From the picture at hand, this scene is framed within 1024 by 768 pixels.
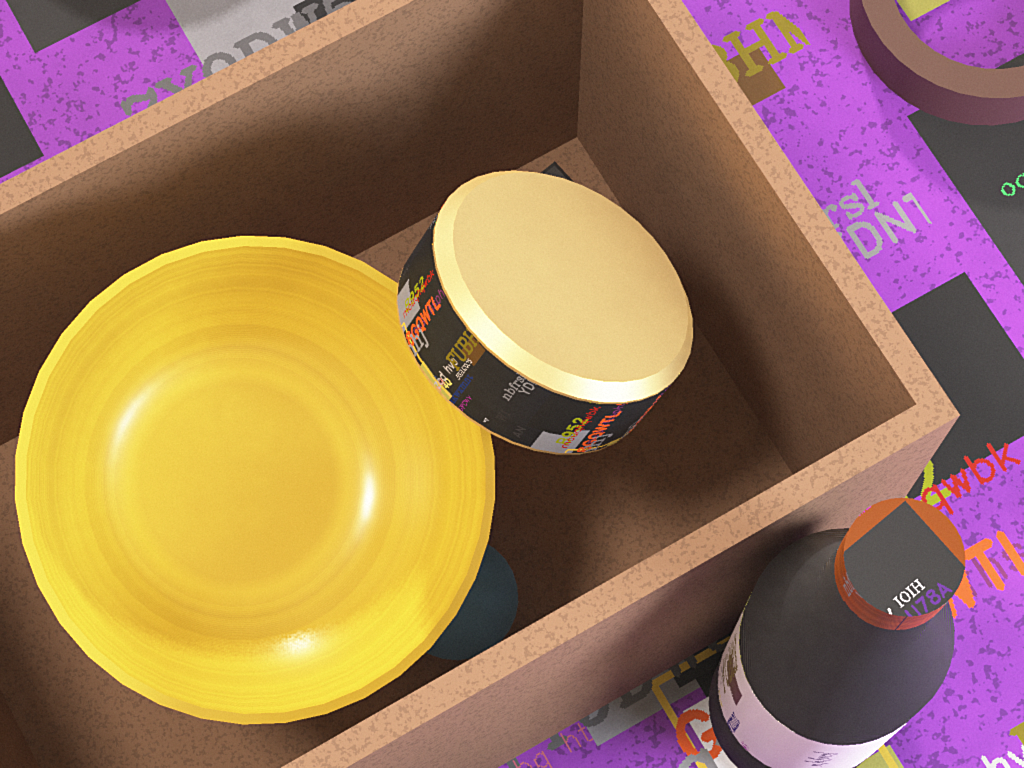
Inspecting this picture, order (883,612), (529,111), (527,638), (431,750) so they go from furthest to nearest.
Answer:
(529,111)
(431,750)
(527,638)
(883,612)

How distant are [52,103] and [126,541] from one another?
248 mm

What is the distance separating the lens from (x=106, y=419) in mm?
627

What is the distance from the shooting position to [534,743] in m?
0.730

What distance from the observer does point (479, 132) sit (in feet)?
2.460

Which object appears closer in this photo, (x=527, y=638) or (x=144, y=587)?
(x=527, y=638)

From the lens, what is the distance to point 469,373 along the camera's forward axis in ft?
1.952

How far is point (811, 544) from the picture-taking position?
23.68 inches

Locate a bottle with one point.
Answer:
[840, 641]

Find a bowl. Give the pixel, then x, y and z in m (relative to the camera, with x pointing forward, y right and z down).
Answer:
[249, 483], at (0.644, -0.080, 0.030)

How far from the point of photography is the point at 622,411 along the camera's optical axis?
0.603 meters

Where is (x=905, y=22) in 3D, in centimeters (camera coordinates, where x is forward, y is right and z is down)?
(79.3, 14.8, -13.6)

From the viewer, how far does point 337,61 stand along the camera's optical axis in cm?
64.4

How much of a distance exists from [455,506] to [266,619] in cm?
6.7

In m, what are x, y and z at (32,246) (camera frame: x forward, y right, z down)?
(0.644, -0.146, -0.042)

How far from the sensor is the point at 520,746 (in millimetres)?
717

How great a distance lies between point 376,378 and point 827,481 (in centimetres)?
14.6

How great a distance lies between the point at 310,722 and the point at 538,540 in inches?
4.05

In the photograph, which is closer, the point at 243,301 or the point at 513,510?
the point at 243,301
